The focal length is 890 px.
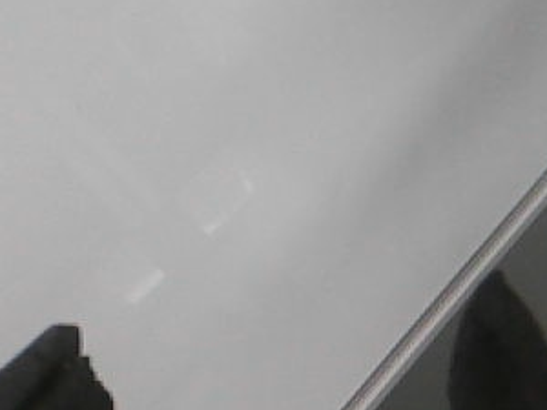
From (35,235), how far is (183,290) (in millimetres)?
68

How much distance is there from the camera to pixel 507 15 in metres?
0.43

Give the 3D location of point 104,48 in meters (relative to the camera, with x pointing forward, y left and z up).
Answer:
(0.317, 0.060, 0.056)

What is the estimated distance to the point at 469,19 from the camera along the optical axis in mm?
415

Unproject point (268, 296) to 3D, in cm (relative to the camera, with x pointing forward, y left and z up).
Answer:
(38.9, 0.2, -4.0)

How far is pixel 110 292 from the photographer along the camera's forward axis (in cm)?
34.3

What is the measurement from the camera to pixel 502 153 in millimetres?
454

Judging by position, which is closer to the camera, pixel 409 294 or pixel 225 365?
pixel 225 365

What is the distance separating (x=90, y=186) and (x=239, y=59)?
0.253ft

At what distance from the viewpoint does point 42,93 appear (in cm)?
30.9

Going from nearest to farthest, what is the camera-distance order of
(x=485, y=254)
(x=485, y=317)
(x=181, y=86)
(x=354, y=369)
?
(x=485, y=317)
(x=181, y=86)
(x=354, y=369)
(x=485, y=254)

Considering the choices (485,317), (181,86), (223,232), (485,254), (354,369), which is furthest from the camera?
(485,254)

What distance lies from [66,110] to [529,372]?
0.812ft

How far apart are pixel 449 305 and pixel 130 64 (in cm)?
22.3

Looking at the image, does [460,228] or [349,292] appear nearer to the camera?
[349,292]

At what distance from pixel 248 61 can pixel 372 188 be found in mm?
93

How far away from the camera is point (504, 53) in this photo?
1.427 feet

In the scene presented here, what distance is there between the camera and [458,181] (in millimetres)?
440

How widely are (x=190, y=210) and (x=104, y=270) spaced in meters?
0.04

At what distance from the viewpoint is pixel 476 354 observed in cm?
10.7

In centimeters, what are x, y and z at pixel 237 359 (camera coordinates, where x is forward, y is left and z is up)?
(38.8, 1.5, -6.7)

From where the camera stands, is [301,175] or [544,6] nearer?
[301,175]

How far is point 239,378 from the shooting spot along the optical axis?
15.39 inches
